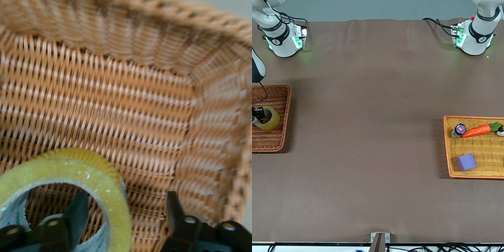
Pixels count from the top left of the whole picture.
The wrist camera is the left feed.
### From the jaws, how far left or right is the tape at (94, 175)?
0.8 in left

